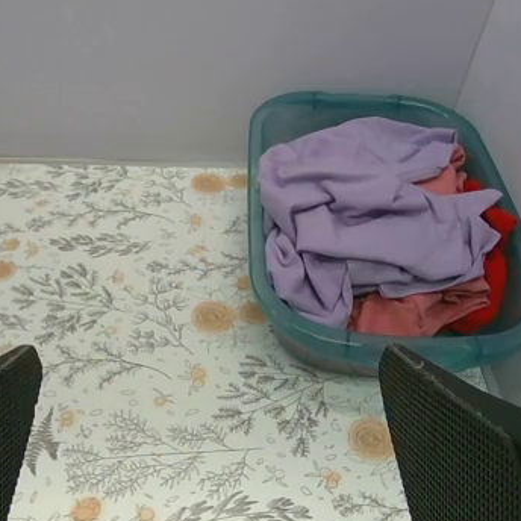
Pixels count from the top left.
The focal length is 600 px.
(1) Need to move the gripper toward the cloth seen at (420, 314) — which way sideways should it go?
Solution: Right.
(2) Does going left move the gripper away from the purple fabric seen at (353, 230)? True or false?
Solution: True.
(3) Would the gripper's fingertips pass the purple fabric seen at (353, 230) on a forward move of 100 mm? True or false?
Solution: False.
